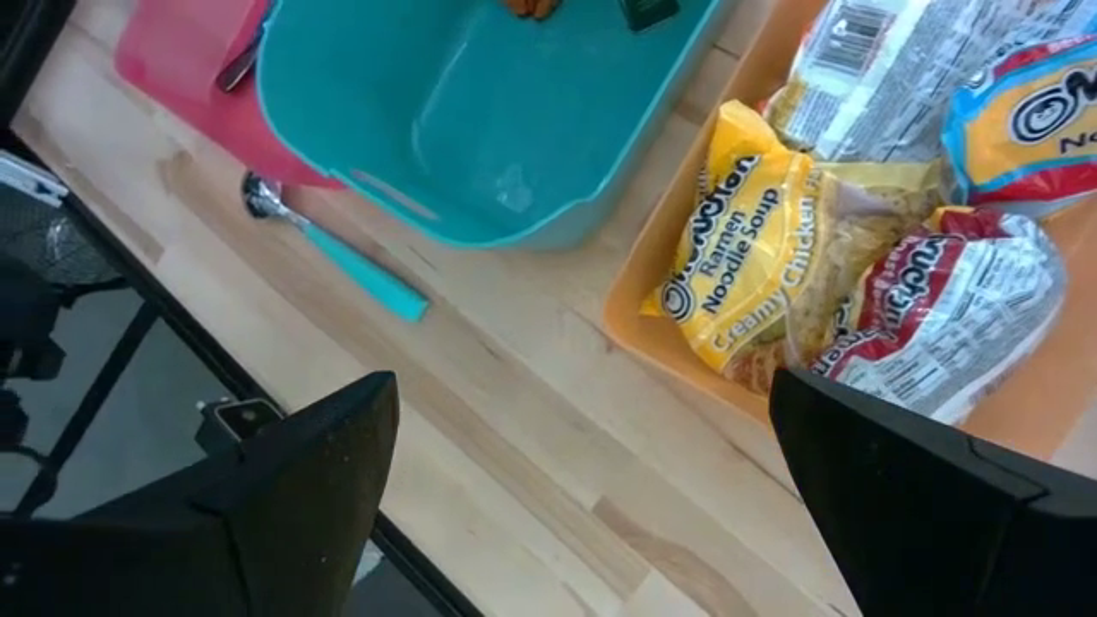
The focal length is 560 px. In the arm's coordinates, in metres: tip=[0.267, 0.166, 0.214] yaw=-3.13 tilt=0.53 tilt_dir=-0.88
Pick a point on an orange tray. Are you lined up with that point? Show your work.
Orange tray: at (641, 324)
Spot straight below the gripper: (696, 357)
Offset right in the image: about -0.031 m
Offset up in the image: about 0.017 m
Image right, in the arm's axes = (cos(yaw), sin(yaw)) = (cos(-3.13), sin(-3.13)) = (-1.000, -0.012)
Image up, in the arm's axes = (-sin(yaw), cos(yaw)) = (0.012, -1.000)
Move = offset right * image right + offset up * image up = -0.031 * (-1.000, -0.012) + 0.017 * (0.012, -1.000) = (0.031, -0.017) m
Goal = tip + move = (0.267, 0.166) + (0.031, -0.017) = (0.298, 0.149) m
Length of the move = sqrt(0.031^2 + (-0.017)^2) = 0.035 m
Lined up (within 0.02 m)? 0.035 >= 0.02, so no
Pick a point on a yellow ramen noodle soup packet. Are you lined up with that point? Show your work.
Yellow ramen noodle soup packet: at (744, 240)
Spot straight below the gripper: (696, 357)
Offset right in the image: about 0.025 m
Offset up in the image: about 0.059 m
Image right, in the arm's axes = (cos(yaw), sin(yaw)) = (cos(-3.13), sin(-3.13)) = (-1.000, -0.012)
Image up, in the arm's axes = (-sin(yaw), cos(yaw)) = (0.012, -1.000)
Move = offset right * image right + offset up * image up = 0.025 * (-1.000, -0.012) + 0.059 * (0.012, -1.000) = (-0.024, -0.059) m
Goal = tip + move = (0.267, 0.166) + (-0.024, -0.059) = (0.243, 0.107) m
Length of the move = sqrt((-0.024)^2 + (-0.059)^2) = 0.064 m
Lined up (within 0.02 m)? 0.064 >= 0.02, so no
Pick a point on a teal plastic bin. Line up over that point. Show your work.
Teal plastic bin: at (513, 172)
Spot straight below the gripper: (696, 357)
Offset right in the image: about -0.116 m
Offset up in the image: about 0.115 m
Image right, in the arm's axes = (cos(yaw), sin(yaw)) = (cos(-3.13), sin(-3.13)) = (-1.000, -0.012)
Image up, in the arm's axes = (-sin(yaw), cos(yaw)) = (0.012, -1.000)
Move = offset right * image right + offset up * image up = -0.116 * (-1.000, -0.012) + 0.115 * (0.012, -1.000) = (0.117, -0.114) m
Goal = tip + move = (0.267, 0.166) + (0.117, -0.114) = (0.384, 0.052) m
Length of the move = sqrt(0.117^2 + (-0.114)^2) = 0.163 m
Lined up to begin with (within 0.02 m)? 0.163 >= 0.02, so no
